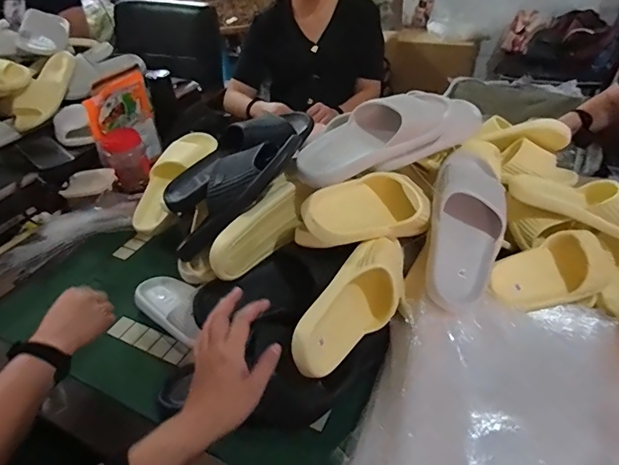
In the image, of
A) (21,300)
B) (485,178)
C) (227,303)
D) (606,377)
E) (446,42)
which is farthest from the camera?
(446,42)

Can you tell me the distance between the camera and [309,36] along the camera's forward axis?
127.9 centimetres

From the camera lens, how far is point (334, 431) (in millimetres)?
559

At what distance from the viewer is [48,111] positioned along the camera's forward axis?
1047 millimetres

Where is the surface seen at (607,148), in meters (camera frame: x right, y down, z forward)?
(0.759, -0.212, 1.089)

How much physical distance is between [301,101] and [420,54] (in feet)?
3.460

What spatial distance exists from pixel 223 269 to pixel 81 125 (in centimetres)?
69.0

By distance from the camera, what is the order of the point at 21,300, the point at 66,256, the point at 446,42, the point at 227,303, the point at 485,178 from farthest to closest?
the point at 446,42
the point at 66,256
the point at 21,300
the point at 485,178
the point at 227,303

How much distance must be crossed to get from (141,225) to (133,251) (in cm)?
6.3

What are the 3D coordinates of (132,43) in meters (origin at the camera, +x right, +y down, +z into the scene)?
(-0.668, -0.714, 1.619)

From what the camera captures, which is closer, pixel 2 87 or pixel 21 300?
pixel 21 300

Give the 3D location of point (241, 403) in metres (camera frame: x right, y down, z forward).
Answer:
(-0.066, 0.165, 0.415)

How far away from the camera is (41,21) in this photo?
1.132 metres

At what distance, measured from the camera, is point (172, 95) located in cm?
117.6

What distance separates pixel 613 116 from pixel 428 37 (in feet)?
3.977

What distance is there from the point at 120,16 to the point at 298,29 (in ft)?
2.511

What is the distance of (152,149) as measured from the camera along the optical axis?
1105mm

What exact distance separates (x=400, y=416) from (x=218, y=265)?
290 millimetres

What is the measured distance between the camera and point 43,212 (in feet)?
3.114

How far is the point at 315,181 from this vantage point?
1.997 ft

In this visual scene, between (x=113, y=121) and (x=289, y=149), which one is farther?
(x=113, y=121)

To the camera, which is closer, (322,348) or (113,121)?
(322,348)

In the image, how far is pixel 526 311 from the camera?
61.3 centimetres
